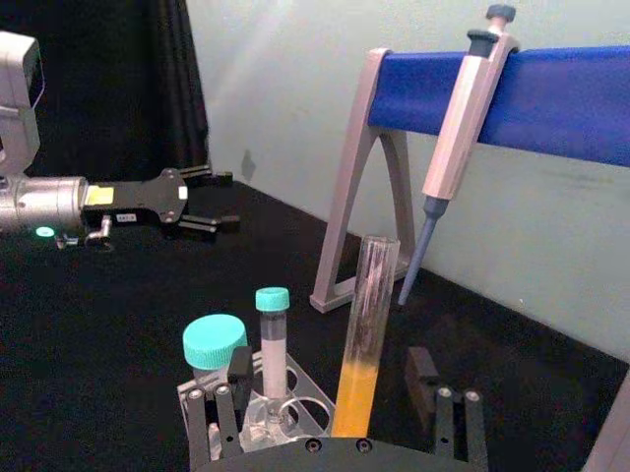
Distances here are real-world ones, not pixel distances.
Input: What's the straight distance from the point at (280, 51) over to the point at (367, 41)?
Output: 8.4 inches
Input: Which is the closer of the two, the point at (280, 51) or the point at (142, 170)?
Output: the point at (280, 51)
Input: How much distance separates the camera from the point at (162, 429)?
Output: 11.8 inches
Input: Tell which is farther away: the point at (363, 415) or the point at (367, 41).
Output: the point at (367, 41)
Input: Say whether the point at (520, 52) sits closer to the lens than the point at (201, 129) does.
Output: yes
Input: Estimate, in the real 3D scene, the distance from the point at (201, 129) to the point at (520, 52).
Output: 33.2 inches
